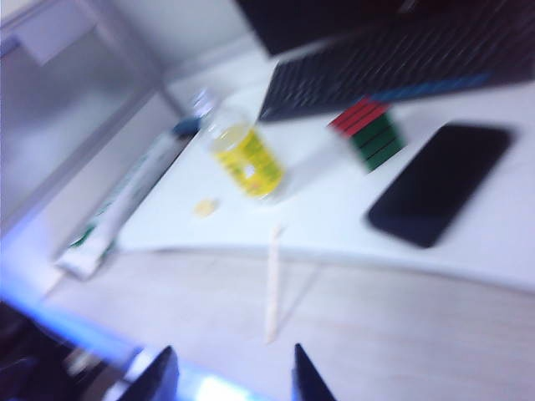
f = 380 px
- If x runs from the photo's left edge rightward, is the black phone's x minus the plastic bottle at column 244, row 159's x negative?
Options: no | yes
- no
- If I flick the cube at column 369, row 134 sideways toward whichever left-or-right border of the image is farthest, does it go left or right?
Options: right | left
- left
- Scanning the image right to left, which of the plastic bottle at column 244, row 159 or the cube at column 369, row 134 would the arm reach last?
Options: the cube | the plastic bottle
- the plastic bottle
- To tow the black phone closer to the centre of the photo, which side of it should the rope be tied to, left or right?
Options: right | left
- left
